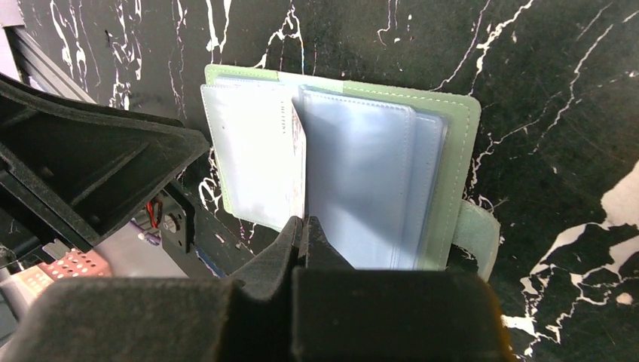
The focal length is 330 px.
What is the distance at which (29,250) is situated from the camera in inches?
5.43

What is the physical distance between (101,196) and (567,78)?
200 mm

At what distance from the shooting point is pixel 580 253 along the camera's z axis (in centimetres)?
11.5

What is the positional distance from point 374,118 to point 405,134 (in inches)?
0.58

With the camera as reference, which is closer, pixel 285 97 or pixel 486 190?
pixel 486 190

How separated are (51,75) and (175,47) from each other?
31.7cm

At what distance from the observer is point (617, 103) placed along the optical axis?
95mm

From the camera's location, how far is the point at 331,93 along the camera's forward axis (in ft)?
0.496

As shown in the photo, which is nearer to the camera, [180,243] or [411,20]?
[411,20]

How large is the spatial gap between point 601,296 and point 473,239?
4.5cm

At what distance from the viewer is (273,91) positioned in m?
0.166

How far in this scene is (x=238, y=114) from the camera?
7.19 inches

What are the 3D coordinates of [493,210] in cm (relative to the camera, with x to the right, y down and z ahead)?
(6.9, 1.0, 12.9)

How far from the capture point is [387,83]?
138mm

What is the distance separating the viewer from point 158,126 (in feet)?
0.580

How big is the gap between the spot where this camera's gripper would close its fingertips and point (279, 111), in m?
0.059

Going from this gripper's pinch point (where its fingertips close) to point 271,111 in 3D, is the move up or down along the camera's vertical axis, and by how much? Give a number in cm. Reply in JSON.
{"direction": "up", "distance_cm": 5.5}

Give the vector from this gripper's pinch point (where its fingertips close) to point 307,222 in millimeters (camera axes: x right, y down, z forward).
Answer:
(3, -2, -15)

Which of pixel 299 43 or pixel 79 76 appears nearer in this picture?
pixel 299 43

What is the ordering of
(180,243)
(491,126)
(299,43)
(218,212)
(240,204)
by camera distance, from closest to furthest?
(491,126), (299,43), (240,204), (218,212), (180,243)

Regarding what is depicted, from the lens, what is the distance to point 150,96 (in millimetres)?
271

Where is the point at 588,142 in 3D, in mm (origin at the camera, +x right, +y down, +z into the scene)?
(86, -13, 103)

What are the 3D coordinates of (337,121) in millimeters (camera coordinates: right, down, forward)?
(8, -29, 150)

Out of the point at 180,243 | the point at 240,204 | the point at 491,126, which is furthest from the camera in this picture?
the point at 180,243

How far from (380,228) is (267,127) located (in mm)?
79

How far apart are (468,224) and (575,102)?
5.7cm

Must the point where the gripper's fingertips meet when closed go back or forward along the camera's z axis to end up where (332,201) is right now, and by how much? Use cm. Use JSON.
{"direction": "forward", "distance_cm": 2.1}
